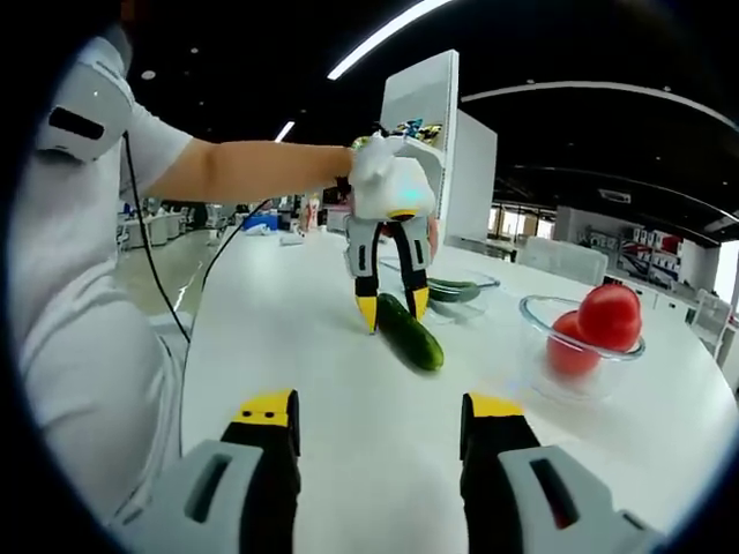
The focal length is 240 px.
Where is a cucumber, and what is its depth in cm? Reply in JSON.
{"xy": [407, 335], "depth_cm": 24.7}
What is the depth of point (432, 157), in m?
1.188
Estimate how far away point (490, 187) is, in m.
3.230
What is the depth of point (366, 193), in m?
0.210
